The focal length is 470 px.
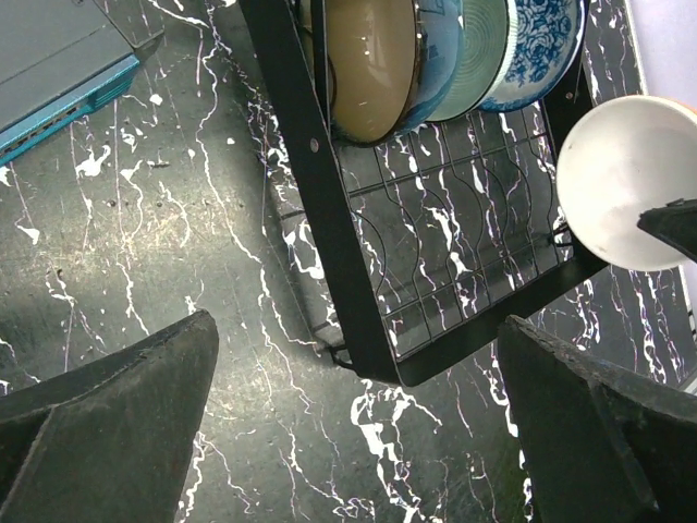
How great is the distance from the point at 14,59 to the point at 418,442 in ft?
1.15

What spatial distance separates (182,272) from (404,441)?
8.34 inches

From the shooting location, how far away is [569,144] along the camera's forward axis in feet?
1.09

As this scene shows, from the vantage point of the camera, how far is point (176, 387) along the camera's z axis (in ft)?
0.39

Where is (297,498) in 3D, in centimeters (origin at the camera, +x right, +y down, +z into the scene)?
(-3.4, 16.0, 31.6)

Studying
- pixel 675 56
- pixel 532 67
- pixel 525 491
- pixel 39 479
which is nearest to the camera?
pixel 39 479

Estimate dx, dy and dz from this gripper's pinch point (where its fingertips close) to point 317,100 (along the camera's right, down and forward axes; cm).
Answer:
(-1.9, -10.6, 10.7)

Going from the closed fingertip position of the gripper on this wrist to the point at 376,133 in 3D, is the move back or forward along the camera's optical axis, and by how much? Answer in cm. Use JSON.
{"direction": "forward", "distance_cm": 12.4}

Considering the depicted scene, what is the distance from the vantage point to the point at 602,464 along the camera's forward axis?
83 millimetres

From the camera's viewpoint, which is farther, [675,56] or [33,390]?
[675,56]

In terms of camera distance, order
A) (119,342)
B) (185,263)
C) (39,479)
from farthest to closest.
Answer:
(185,263), (119,342), (39,479)

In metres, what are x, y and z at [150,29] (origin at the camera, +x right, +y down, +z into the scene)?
(-0.118, -0.139, 0.285)

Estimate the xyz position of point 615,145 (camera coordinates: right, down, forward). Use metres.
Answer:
(0.183, -0.079, 0.314)

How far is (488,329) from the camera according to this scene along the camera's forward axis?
360 mm

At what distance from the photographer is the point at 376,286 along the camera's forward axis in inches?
14.19

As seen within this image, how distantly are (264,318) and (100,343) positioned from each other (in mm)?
96

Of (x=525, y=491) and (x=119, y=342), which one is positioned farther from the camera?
(x=525, y=491)

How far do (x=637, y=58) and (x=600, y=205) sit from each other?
15.52 inches

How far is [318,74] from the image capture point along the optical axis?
25.5 centimetres

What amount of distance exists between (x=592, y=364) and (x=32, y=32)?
0.856 feet

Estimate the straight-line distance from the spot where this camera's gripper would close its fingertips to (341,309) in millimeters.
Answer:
152

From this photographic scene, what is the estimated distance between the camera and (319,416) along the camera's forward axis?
0.33 metres

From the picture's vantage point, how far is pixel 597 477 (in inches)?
3.33

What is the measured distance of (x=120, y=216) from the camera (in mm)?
270

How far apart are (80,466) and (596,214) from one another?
35.0 cm

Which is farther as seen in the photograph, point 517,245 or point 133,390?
point 517,245

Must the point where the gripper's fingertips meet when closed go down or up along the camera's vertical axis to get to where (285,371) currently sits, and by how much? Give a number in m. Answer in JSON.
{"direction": "down", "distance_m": 0.054}
